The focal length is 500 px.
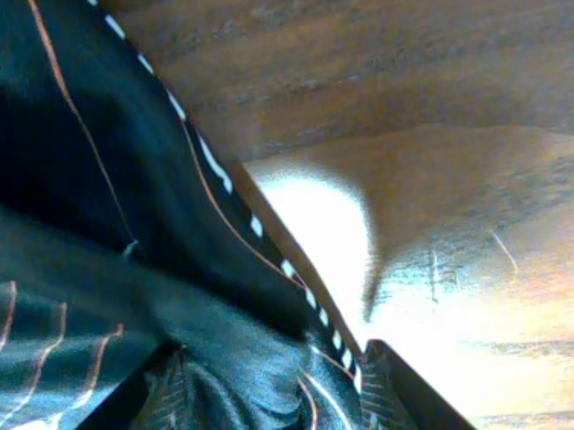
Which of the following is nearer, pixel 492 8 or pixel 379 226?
pixel 492 8

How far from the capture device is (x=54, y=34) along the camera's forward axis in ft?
0.232

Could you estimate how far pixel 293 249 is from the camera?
0.093 m

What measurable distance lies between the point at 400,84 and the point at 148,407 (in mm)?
61

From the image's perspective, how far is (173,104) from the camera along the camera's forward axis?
77 millimetres

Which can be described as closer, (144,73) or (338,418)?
(144,73)

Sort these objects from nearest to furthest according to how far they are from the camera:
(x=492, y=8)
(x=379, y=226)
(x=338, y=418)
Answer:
(x=492, y=8), (x=379, y=226), (x=338, y=418)

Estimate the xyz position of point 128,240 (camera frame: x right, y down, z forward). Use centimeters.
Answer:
(-2.9, 0.5, 8.9)

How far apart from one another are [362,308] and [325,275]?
0.012m

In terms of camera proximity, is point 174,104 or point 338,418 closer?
point 174,104

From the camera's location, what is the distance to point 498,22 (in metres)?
0.071

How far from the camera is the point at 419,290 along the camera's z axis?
9.8 cm

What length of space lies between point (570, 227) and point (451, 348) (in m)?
0.035

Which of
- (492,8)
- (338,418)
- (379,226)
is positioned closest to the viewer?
(492,8)

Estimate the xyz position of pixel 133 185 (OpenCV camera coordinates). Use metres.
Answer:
(-0.026, -0.005, 0.083)

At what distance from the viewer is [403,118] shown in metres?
0.079

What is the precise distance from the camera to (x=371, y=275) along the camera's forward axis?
9.6 centimetres

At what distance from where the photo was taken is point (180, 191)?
0.275 ft

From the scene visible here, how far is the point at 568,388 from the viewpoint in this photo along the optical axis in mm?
113

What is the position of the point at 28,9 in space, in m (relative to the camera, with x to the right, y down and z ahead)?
(-0.037, -0.030, 0.069)

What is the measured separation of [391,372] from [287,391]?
0.034 m

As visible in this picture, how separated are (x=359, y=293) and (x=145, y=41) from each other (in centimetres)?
6.0
